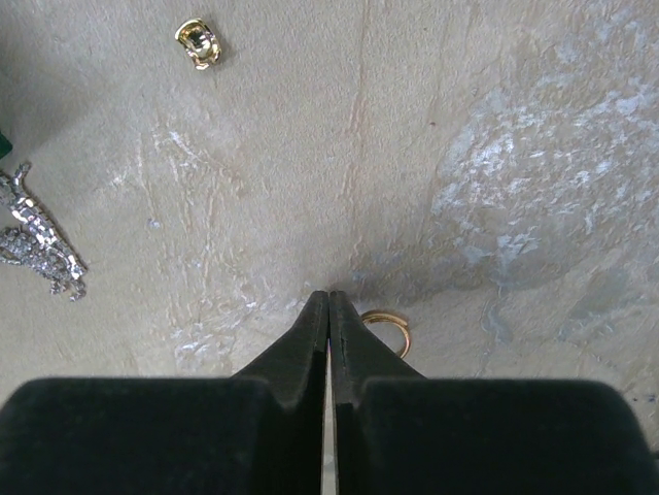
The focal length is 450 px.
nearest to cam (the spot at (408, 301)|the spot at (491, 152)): The spot at (491, 152).
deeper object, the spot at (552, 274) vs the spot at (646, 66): The spot at (552, 274).
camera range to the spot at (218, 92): 13.2 cm.
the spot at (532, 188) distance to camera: 13.6 cm.
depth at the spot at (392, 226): 14.4 cm.
